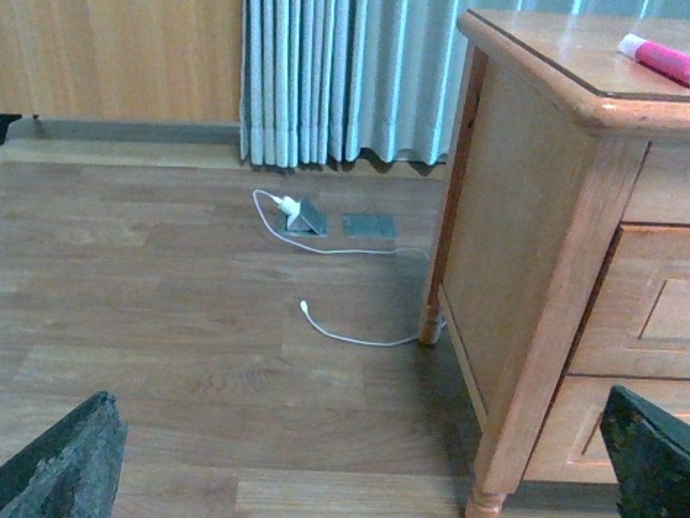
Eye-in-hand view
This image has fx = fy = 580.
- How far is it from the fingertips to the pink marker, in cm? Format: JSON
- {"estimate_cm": 45.0}
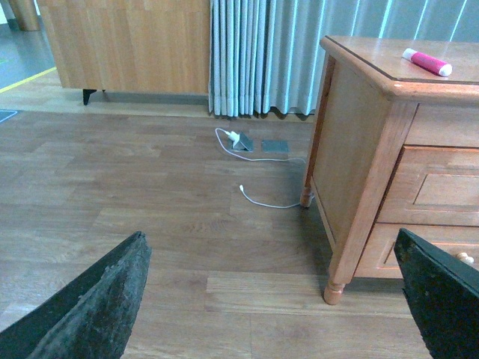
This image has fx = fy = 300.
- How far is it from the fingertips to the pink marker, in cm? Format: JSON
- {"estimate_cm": 44.4}
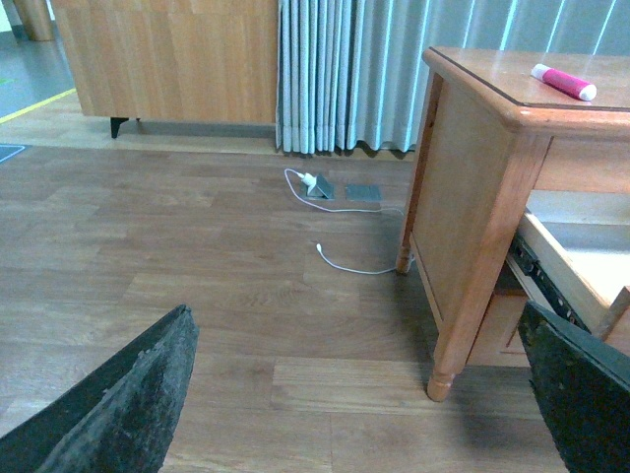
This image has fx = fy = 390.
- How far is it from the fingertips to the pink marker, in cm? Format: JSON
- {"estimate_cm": 44.9}
